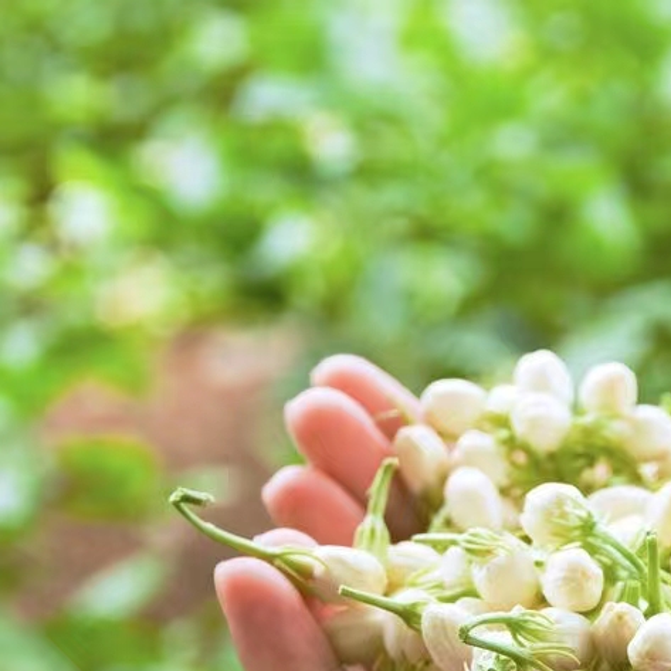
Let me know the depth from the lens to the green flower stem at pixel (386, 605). Approximately 48.8 centimetres.
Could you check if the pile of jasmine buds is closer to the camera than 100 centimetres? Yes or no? Yes.
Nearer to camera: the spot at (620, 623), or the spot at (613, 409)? The spot at (620, 623).
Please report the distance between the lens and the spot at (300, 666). Approximately 51.5 centimetres.
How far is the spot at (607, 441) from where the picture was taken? Approximately 57.1 centimetres.
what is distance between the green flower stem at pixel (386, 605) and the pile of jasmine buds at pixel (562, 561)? Approximately 3.4 centimetres.
